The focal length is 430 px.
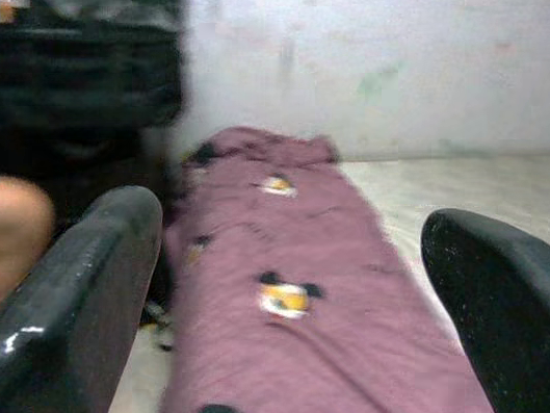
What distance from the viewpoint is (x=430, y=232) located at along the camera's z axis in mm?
101

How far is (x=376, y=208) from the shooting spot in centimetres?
112.5

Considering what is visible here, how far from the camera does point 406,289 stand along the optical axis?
0.787 m

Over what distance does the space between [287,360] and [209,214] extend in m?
0.497

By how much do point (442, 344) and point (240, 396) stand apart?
30.9 cm

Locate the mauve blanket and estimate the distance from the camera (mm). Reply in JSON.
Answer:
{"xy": [286, 305], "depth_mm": 746}

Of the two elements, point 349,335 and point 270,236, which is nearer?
point 349,335

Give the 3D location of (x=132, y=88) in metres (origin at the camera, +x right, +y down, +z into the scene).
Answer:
(-0.312, -0.258, 0.906)

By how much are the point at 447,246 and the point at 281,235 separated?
85.3 cm

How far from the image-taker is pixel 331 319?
0.705 metres

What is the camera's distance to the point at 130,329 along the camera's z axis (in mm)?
84

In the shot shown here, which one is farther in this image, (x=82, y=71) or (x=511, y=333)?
(x=82, y=71)

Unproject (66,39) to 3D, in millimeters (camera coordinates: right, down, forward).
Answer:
(-437, -350, 855)

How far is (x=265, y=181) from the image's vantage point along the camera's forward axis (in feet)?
3.804

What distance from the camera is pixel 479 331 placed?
8.1 centimetres

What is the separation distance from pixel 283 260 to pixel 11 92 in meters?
0.679

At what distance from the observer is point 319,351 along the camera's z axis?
2.113 ft
